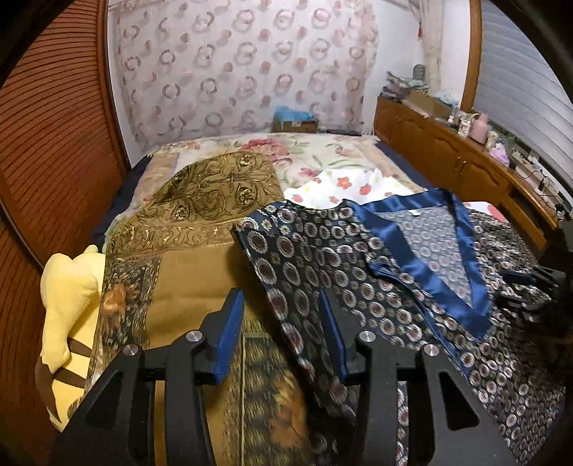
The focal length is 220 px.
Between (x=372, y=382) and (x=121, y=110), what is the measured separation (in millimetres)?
2142

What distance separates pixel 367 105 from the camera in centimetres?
170.8

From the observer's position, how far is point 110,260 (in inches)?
6.08

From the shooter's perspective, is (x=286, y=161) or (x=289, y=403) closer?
(x=289, y=403)

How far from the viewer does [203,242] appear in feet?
0.514

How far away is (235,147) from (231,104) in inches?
33.22

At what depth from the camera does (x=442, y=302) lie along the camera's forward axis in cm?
17.8

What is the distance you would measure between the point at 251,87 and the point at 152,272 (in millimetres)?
1842

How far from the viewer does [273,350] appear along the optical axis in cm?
10.5

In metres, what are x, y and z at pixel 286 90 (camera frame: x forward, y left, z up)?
(1.538, -0.049, 1.254)

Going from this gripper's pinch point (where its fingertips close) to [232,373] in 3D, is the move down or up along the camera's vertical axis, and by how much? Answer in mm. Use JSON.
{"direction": "down", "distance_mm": 32}

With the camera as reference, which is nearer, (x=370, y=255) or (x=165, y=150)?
(x=370, y=255)

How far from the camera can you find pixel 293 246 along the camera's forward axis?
15.3 centimetres

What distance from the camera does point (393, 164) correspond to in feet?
3.348

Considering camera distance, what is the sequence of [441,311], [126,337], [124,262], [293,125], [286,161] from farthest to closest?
1. [293,125]
2. [286,161]
3. [441,311]
4. [124,262]
5. [126,337]

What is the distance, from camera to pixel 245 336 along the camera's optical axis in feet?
0.357

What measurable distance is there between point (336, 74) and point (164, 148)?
1515 mm

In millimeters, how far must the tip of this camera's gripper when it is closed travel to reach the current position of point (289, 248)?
35

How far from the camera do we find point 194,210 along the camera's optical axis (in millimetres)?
195

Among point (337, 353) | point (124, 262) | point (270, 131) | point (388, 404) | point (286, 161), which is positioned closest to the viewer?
point (388, 404)

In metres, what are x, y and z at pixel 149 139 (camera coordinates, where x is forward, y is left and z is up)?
(1.545, 1.153, 0.886)

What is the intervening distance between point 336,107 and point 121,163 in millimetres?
1737

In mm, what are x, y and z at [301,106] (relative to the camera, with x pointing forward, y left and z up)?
(1652, -183, 1157)

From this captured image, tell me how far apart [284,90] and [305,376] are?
1.951 m

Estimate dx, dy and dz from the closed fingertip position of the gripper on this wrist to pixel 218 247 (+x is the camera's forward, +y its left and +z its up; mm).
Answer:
(22, 44, 30)

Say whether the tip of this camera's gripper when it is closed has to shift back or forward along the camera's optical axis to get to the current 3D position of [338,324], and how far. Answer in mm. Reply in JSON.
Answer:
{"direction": "back", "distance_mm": 49}

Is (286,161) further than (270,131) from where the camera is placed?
No
